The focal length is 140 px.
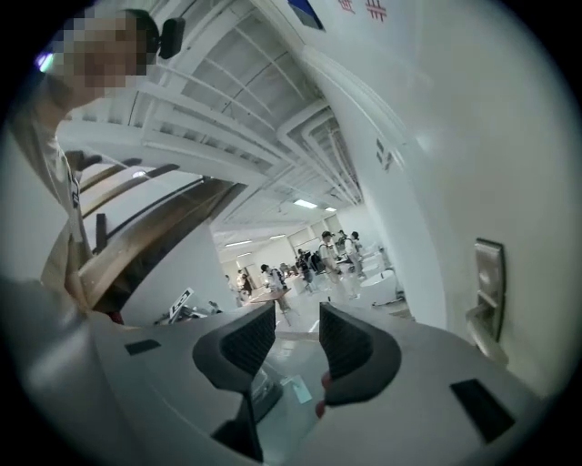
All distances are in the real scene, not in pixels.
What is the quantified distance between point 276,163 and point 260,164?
29.1 cm

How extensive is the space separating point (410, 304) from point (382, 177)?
187.1 cm

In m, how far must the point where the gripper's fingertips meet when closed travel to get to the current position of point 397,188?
0.670

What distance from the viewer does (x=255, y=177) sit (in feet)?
5.695

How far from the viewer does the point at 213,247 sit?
7.938ft

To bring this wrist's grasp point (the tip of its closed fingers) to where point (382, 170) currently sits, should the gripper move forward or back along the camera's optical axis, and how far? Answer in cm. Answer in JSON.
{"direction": "forward", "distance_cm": 49.7}

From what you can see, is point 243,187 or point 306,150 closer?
point 306,150

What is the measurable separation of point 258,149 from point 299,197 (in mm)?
1967

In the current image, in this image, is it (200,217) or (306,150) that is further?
(200,217)

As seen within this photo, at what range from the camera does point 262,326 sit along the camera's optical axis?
8.3 cm

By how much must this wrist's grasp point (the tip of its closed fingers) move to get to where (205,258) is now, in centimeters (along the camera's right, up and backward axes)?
(-158.4, -37.1, -209.6)

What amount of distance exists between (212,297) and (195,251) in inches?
33.05

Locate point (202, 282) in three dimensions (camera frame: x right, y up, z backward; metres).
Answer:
(-1.544, -0.793, -1.983)

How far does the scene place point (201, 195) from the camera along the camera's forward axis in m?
1.157

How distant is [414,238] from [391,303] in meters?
2.267

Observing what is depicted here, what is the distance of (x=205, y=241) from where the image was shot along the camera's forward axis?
2.306 m

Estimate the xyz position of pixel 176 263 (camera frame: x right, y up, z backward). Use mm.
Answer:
(-1836, -439, -1734)

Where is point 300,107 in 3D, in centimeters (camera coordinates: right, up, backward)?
(6.4, 129.5, -109.0)

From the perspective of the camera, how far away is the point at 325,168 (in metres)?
1.945

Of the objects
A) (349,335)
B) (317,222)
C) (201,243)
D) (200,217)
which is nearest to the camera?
(349,335)

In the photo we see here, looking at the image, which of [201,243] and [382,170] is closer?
[382,170]

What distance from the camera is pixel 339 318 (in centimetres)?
7.6

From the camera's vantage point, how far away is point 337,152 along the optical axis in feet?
4.977

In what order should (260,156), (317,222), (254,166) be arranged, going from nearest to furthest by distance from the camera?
(260,156) → (254,166) → (317,222)

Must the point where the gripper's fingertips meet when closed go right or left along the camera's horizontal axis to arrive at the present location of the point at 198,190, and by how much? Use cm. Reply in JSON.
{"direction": "left", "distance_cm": 92.4}

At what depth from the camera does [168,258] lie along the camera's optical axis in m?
1.644

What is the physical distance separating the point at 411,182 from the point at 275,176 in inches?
71.74
